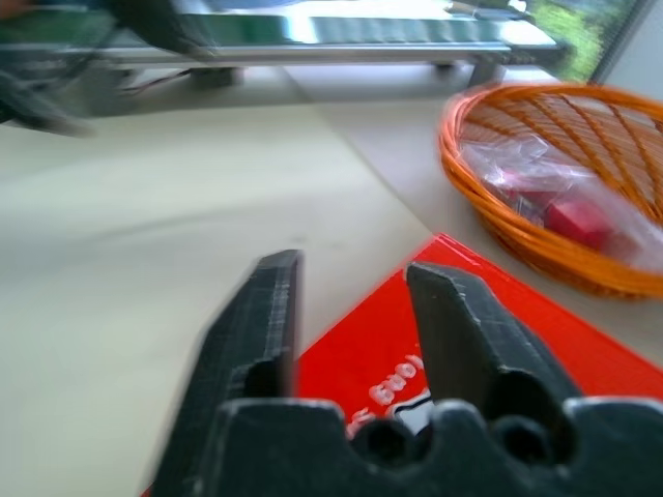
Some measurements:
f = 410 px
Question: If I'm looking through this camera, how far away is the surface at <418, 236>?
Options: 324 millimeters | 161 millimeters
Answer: 324 millimeters

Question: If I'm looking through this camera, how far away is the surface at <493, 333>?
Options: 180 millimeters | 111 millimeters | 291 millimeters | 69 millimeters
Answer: 69 millimeters

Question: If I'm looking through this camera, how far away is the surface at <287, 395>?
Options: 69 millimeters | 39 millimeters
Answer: 69 millimeters

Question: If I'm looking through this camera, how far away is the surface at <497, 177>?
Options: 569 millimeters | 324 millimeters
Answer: 324 millimeters

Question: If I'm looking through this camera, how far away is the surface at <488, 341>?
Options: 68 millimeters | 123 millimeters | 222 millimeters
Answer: 68 millimeters

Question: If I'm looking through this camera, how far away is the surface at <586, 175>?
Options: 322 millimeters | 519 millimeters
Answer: 322 millimeters

